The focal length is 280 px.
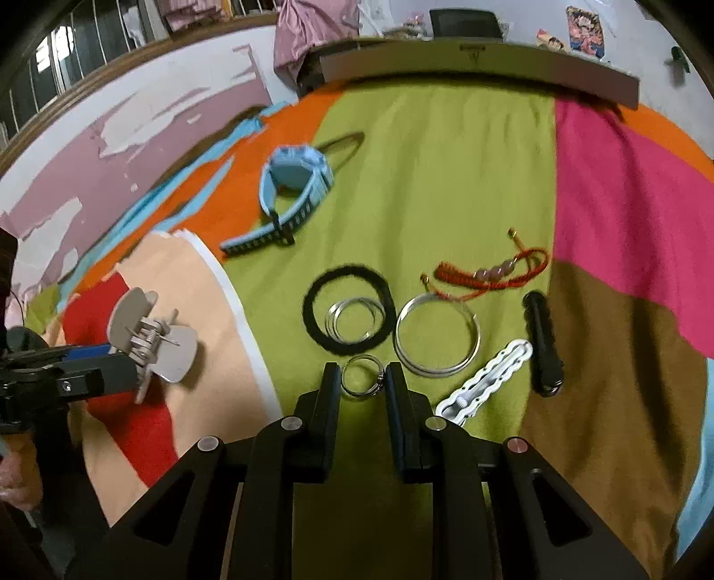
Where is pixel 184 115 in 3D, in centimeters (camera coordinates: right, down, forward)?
(-63.6, -67.2, 67.2)

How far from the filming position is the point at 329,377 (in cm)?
10.1

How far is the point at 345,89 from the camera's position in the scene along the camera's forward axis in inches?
9.47

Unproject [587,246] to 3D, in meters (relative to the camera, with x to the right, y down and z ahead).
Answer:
(0.133, -0.032, 0.116)

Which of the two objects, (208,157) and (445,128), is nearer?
(445,128)

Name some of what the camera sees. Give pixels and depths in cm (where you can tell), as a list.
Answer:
- white hair clip (487,379): 11.0 cm
- light blue watch (295,188): 20.4 cm
- red cord bracelet (491,272)
- larger silver bangle (437,335)
- black clip (542,344): 10.8 cm
- silver ring (363,379)

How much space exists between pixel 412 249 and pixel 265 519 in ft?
0.490

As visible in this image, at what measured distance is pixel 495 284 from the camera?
0.445 feet

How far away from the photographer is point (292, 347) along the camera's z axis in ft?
0.480

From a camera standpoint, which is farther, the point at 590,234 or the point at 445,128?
the point at 445,128

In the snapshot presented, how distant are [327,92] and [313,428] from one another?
340mm

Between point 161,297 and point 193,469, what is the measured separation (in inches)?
6.64

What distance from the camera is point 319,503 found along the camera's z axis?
0.092 meters

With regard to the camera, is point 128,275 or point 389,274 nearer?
point 389,274

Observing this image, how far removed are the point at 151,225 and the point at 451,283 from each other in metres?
0.695

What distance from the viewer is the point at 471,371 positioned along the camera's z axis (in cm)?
11.8

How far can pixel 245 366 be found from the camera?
13.5cm

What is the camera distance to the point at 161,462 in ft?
0.325
